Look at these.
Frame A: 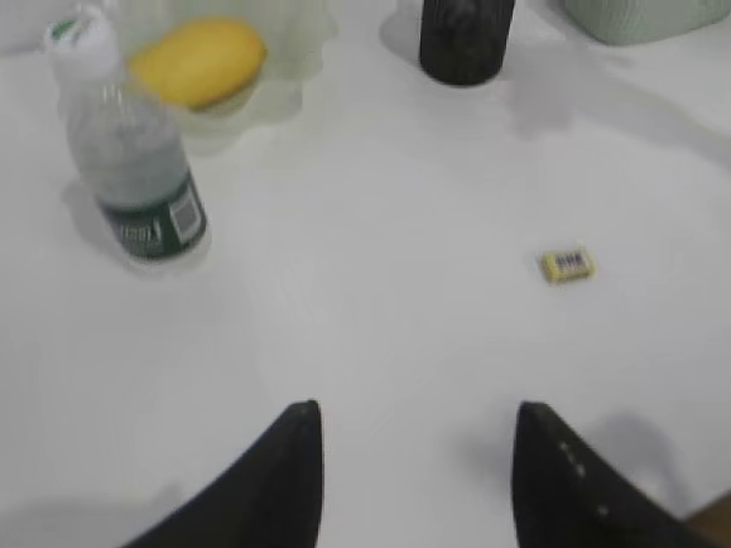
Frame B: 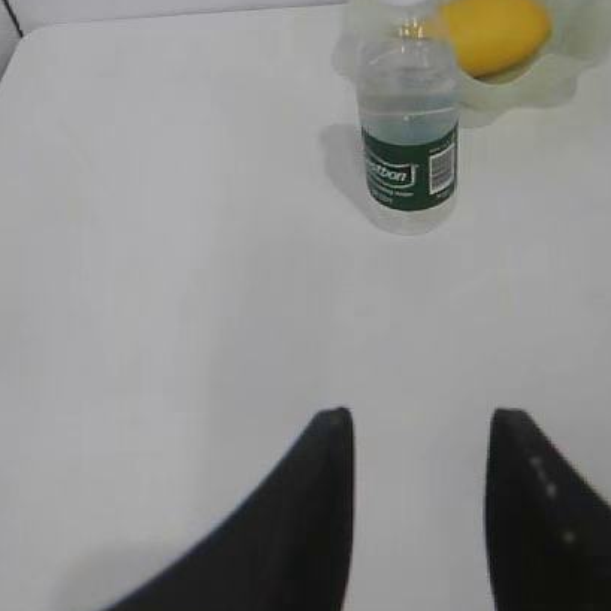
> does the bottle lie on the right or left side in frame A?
left
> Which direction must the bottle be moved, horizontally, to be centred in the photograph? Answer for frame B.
left
